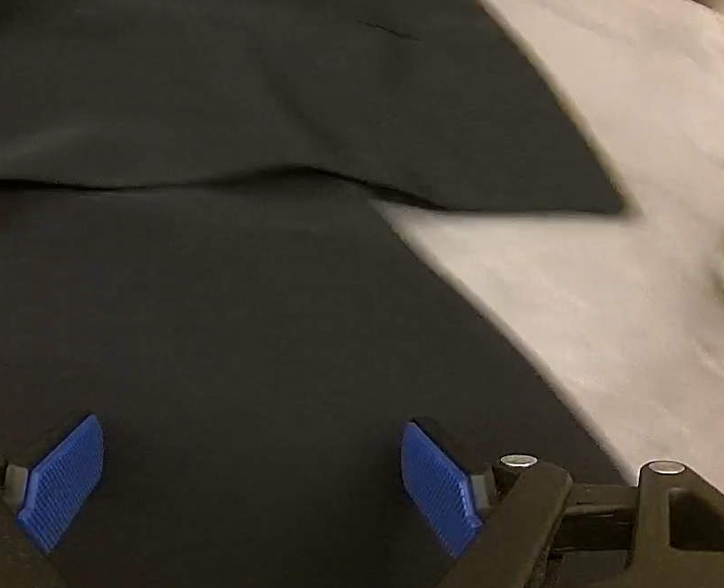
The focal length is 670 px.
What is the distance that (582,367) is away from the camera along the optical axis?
0.223 m

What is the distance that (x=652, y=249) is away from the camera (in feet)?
0.897

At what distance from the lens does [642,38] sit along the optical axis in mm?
422

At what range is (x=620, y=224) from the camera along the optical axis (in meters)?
0.278

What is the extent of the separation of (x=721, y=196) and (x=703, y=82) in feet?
0.438

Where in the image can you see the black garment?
(82,170)

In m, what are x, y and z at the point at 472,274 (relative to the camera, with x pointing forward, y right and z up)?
(0.234, 0.039, 0.007)

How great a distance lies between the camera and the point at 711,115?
37.4cm

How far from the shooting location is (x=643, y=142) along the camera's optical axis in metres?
0.327

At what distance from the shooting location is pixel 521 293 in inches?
9.29

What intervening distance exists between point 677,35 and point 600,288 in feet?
1.039

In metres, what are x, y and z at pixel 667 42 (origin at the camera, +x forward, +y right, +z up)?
(0.430, 0.230, 0.178)

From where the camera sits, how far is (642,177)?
30.6 cm
